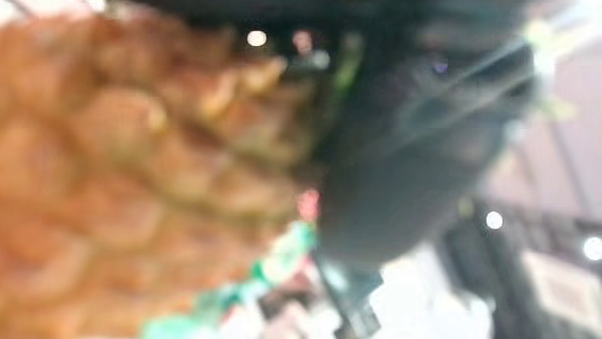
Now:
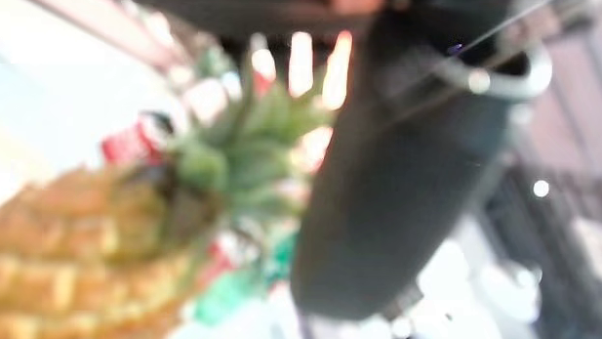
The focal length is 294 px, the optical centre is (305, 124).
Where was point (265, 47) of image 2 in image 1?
hidden
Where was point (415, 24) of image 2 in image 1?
moved
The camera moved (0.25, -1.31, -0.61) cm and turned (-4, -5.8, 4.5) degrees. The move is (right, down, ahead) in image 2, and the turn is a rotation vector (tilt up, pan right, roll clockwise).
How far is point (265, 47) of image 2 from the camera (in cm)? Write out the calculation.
Match in image 1: hidden, so can't triangulate
Depth ≈ 16.4 cm
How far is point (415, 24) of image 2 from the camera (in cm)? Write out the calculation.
Match in image 1: it moved, so can't triangulate
Depth ≈ 5.4 cm
